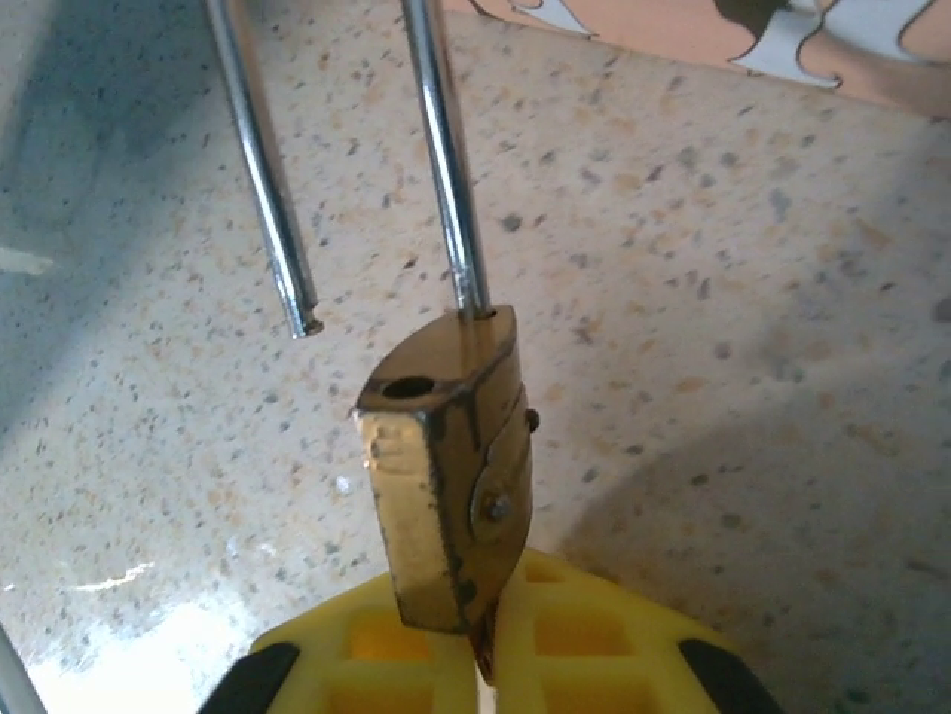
1. how much to move the arm left or right and up or down so it lines up with the small brass padlock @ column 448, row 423
Measure in mm. Reply in plain English.
To center the small brass padlock on the tool axis, the gripper moves 4 mm left and 42 mm up.
2. What left/right and up/down correction puts the metal hasp @ column 269, row 162 dead ahead of the jaws, in mm? Reply in plain English.
Lining up the fingers on the metal hasp @ column 269, row 162 means moving them 25 mm left and 64 mm up.
3. depth of the metal hasp @ column 269, row 162
Measure in mm. Reply in plain English.
Along the camera's viewing axis, the metal hasp @ column 269, row 162 is 65 mm out.
